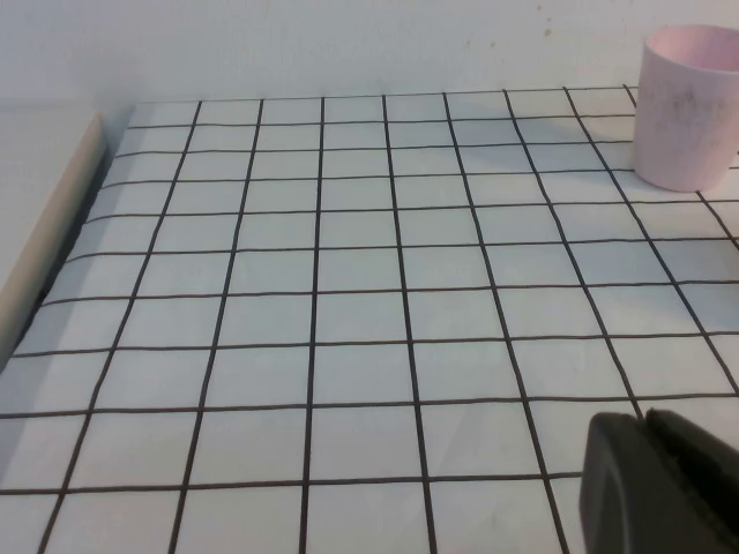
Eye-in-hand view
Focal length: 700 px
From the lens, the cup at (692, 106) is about 40 cm away.
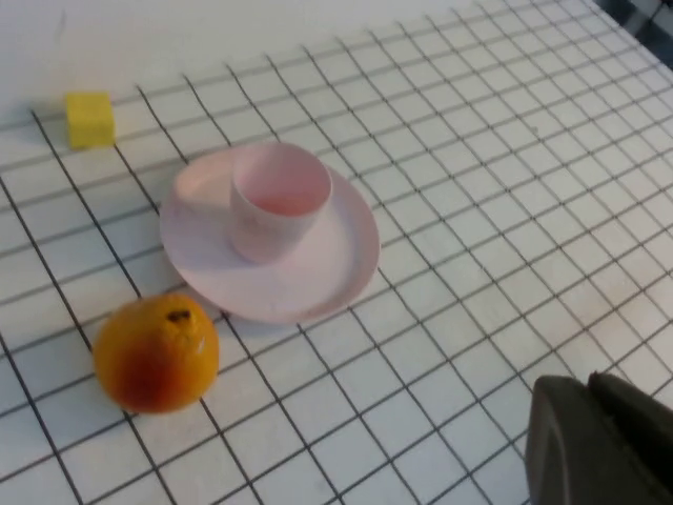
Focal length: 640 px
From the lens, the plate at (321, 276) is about 54 cm away.
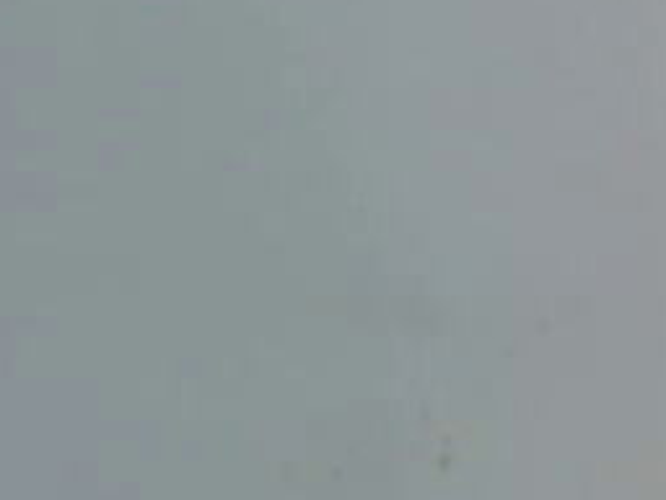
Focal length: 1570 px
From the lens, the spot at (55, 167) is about 52 cm away.
